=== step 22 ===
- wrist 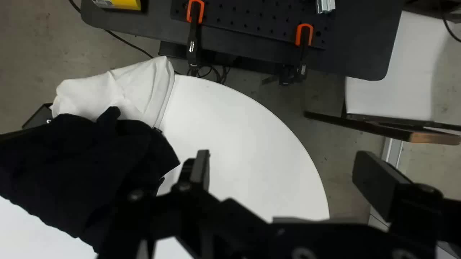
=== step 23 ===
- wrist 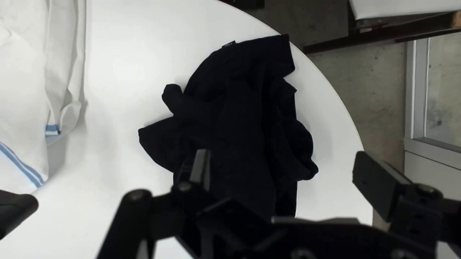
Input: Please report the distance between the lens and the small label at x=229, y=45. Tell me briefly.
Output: Roughly 41.6 cm.
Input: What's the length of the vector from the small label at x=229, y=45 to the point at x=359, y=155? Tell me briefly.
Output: Around 31.1 cm, point to point.
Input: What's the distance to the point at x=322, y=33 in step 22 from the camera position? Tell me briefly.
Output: Close to 54.7 cm.
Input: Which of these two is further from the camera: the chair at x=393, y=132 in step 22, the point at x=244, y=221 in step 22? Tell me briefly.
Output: The more distant is the chair at x=393, y=132 in step 22.
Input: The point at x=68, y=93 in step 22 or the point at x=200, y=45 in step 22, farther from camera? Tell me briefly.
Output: That would be the point at x=68, y=93 in step 22.
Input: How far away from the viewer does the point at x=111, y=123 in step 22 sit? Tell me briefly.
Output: About 55.5 cm from the camera.
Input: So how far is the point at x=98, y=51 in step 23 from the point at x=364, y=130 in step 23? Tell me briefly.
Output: About 127.5 cm apart.
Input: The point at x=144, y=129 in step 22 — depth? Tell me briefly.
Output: The camera is 59.1 cm from the point at x=144, y=129 in step 22.
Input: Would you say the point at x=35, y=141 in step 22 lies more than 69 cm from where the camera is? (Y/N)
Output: N
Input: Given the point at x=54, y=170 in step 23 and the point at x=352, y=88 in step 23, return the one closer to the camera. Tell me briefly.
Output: The point at x=54, y=170 in step 23 is closest.
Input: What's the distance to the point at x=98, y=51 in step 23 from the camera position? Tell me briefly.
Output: 41.4 cm or so.
